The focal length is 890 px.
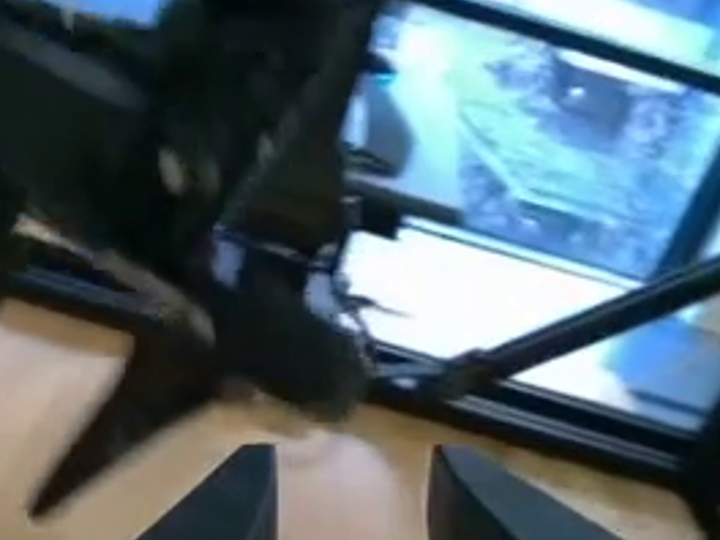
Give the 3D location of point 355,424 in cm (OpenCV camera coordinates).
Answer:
(-0.4, 11.3, 64.3)

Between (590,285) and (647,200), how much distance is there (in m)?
0.382

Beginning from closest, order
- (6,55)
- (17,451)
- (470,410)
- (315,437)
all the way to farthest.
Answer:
(6,55) → (17,451) → (315,437) → (470,410)

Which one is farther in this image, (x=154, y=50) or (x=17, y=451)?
(x=17, y=451)

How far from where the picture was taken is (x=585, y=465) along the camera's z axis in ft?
2.270

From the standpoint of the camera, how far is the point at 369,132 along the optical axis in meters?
1.083

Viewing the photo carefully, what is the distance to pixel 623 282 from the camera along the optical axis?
3679 mm

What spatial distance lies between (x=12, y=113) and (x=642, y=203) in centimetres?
352.8

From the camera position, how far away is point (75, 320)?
0.640 metres

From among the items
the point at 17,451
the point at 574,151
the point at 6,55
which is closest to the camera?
the point at 6,55

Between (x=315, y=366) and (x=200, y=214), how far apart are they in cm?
5.6

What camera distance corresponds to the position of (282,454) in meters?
0.579

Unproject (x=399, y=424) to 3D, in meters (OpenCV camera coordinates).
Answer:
(0.028, 0.116, 0.661)

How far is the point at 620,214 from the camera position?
3.581 meters

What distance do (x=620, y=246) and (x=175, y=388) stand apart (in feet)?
11.571

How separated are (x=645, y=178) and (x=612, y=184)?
0.387 feet

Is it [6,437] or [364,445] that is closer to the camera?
[6,437]

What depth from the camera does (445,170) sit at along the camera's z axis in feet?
3.460

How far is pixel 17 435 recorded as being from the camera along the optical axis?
0.502m

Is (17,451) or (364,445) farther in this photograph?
(364,445)

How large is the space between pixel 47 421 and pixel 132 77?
350 mm

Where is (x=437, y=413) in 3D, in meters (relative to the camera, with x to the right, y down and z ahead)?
(0.057, 0.109, 0.677)

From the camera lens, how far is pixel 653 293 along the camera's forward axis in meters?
0.630
